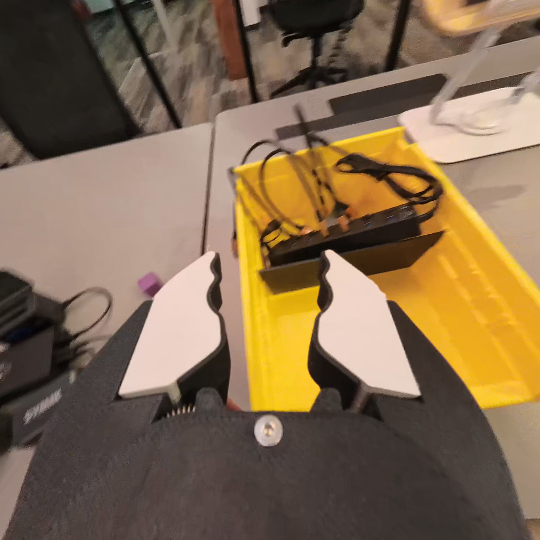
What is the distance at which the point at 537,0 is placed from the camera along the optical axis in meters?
0.245

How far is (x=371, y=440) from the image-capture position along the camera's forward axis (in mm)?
47

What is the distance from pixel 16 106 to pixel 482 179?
4.361 feet

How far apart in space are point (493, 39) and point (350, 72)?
227.2cm

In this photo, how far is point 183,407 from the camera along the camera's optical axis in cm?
6.6

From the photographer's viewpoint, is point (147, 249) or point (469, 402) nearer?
point (469, 402)

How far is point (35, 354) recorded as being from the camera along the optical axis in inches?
12.28

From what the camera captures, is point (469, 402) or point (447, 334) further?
point (447, 334)

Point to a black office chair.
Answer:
[313, 33]

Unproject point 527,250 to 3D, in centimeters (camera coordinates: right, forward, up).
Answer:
(31.6, 28.3, 2.4)

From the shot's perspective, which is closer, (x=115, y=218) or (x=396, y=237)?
(x=396, y=237)

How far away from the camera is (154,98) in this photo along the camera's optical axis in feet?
7.984

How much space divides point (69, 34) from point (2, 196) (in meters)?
0.513

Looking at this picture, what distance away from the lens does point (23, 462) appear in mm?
271

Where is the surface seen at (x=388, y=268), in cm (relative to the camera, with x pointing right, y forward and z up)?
(14.9, 28.9, 0.2)

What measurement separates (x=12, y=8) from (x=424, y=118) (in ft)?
3.659

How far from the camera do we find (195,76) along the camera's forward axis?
8.307 ft

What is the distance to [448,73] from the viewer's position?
1.654 ft
